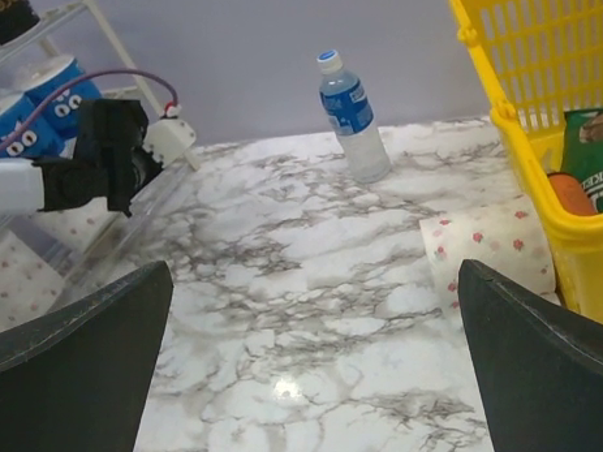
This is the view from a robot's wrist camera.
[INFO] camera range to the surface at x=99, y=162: 0.63 m
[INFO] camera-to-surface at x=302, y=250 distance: 0.74 m
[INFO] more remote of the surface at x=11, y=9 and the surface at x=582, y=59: The surface at x=11, y=9
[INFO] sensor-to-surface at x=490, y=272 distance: 0.13 m
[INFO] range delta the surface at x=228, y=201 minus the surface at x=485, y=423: 0.44 m
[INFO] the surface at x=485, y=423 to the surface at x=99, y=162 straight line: 0.52 m
